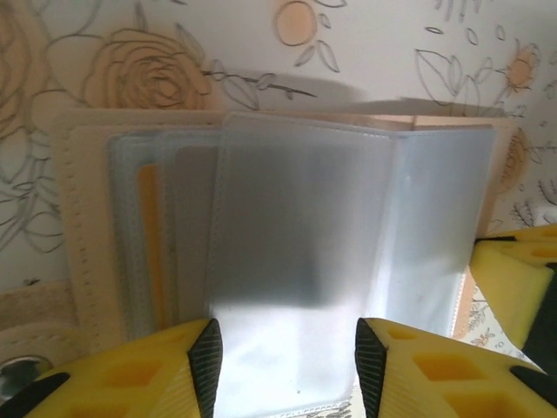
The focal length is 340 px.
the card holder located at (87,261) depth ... 3 inches.
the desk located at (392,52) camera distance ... 4 inches.
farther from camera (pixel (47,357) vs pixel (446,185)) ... Pixel (446,185).
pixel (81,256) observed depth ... 3 inches.
